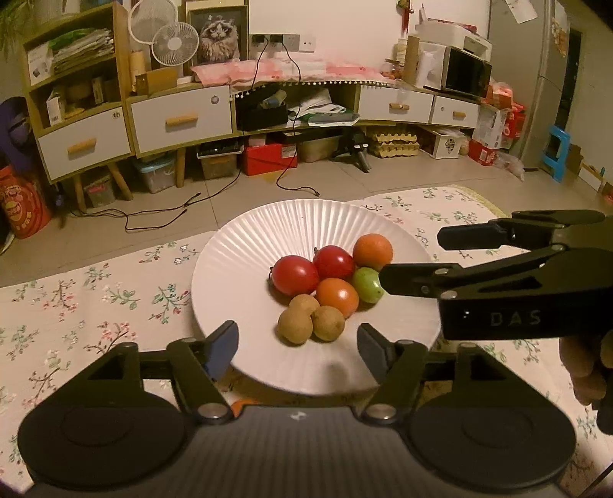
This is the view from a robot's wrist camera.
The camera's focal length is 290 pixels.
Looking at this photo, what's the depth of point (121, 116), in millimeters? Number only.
746

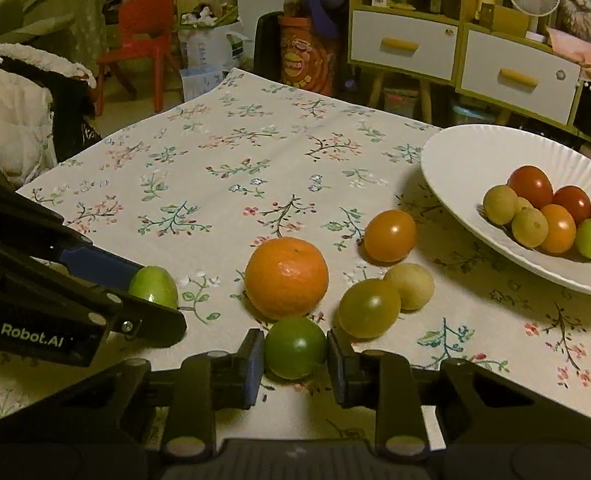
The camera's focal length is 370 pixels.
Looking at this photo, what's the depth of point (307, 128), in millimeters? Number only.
370

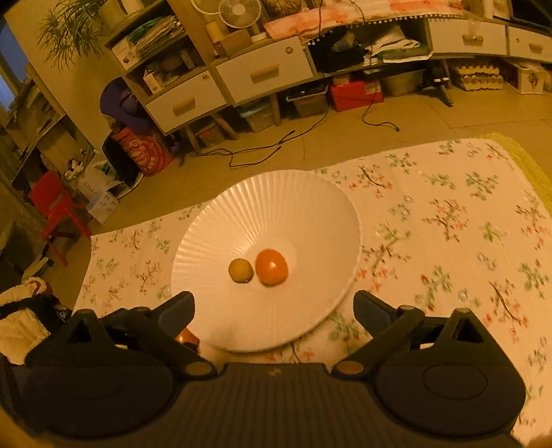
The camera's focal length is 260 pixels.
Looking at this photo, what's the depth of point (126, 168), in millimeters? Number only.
1279

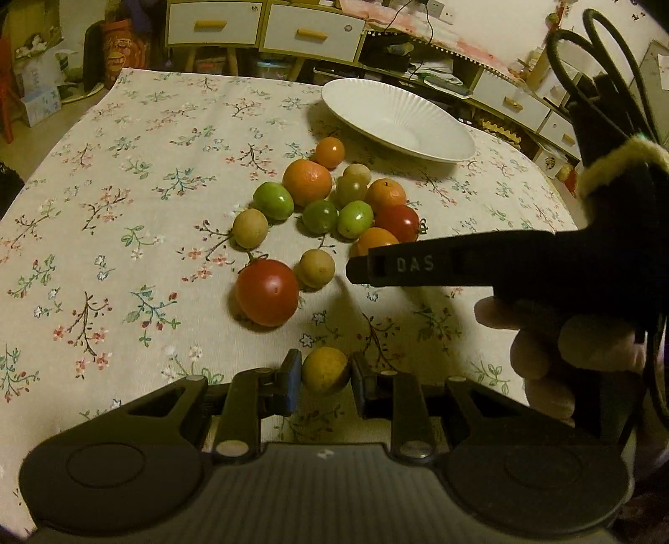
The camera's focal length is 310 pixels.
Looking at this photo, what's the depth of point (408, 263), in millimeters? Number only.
122

